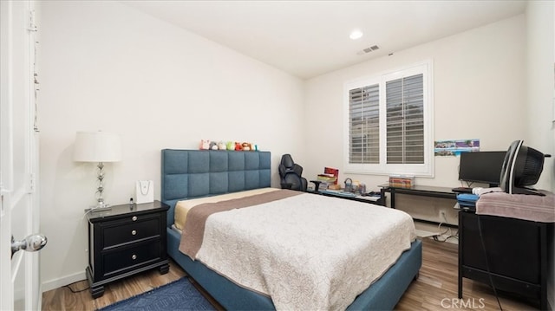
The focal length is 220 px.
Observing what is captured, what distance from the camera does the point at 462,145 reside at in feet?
10.0

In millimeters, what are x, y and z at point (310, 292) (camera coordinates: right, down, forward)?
(167, 702, 1144)

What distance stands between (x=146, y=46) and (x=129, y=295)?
8.60 feet

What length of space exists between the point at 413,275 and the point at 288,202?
1348 millimetres

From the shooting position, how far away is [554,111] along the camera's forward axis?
166cm

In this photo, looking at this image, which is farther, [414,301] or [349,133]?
[349,133]

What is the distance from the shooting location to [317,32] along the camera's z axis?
3043 mm

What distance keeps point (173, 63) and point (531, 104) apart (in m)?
4.12

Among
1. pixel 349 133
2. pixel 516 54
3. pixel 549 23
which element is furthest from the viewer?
pixel 349 133

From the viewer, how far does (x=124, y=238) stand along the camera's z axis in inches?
80.9

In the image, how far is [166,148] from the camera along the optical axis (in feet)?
9.16

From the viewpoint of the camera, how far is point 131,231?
209 centimetres

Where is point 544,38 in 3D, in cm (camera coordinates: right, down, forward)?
(227, -100, 190)

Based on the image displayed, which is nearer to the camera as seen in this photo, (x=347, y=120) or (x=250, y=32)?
(x=250, y=32)

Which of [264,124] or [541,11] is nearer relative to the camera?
[541,11]

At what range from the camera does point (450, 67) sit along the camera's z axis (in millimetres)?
3146

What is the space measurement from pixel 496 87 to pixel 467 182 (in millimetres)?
1255

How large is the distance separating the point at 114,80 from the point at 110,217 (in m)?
1.46

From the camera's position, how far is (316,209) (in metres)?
2.27

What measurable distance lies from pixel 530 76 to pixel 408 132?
1392 millimetres

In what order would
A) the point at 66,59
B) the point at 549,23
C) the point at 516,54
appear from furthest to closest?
the point at 516,54
the point at 66,59
the point at 549,23

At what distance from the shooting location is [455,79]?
3.12 m

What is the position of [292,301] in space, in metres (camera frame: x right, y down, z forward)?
(0.08, 0.78, 1.19)
